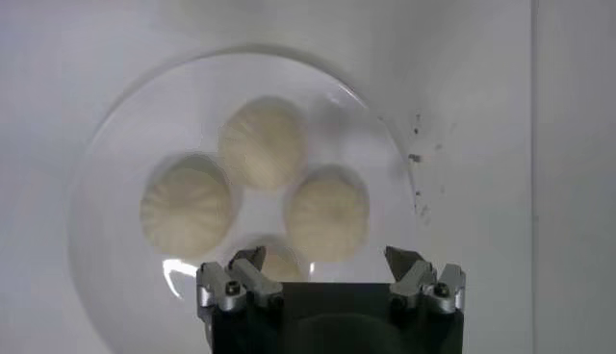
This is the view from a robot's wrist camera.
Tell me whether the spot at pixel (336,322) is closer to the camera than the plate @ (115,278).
Yes.
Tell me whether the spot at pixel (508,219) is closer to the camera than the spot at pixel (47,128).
No.
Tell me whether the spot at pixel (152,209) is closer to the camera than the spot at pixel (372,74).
Yes.
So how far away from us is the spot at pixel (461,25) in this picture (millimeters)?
349 mm.
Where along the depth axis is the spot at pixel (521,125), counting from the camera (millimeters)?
358 mm.
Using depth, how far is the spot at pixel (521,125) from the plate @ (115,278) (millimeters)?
449 mm.
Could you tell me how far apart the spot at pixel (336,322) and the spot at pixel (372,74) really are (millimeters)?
267 mm.
